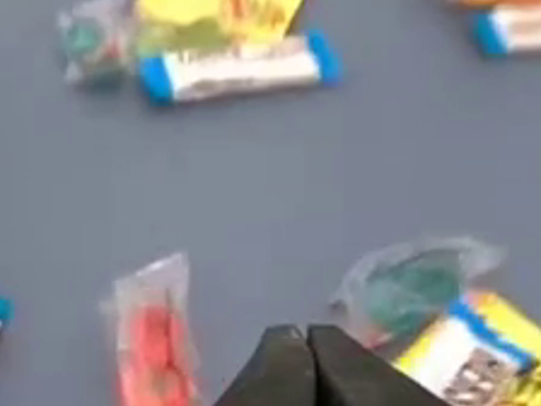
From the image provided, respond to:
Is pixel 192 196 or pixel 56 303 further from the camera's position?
pixel 192 196

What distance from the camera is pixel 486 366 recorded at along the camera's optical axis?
264mm

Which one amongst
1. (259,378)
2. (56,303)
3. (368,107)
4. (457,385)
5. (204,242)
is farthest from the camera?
(368,107)

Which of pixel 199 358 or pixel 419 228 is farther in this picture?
pixel 419 228

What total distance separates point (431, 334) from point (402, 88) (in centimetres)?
15.1

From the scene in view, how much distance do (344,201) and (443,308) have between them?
0.063m

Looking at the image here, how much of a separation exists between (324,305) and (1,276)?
0.406ft

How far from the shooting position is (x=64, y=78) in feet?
1.224

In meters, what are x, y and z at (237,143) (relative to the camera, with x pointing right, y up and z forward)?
(-0.015, 0.026, 0.352)

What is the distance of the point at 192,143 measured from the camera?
350 mm

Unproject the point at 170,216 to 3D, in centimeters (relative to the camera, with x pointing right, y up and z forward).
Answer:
(-4.1, -0.6, 32.1)

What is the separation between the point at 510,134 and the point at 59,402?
0.763ft

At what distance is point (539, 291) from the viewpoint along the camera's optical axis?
1.008 ft

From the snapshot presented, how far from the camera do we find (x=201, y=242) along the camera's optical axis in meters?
0.313

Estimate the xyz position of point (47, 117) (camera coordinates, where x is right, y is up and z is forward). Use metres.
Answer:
(-0.102, 0.039, 0.355)

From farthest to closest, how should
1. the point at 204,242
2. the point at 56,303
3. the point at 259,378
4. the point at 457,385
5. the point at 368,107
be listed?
1. the point at 368,107
2. the point at 204,242
3. the point at 56,303
4. the point at 457,385
5. the point at 259,378

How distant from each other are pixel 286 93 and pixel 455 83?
3.29 inches

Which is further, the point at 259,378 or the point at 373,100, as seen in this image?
the point at 373,100

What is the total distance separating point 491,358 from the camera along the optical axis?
0.870 feet

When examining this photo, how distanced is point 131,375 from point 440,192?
159mm

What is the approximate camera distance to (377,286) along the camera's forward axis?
30.3 centimetres

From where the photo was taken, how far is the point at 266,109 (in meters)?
0.368

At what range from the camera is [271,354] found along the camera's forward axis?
0.094 metres
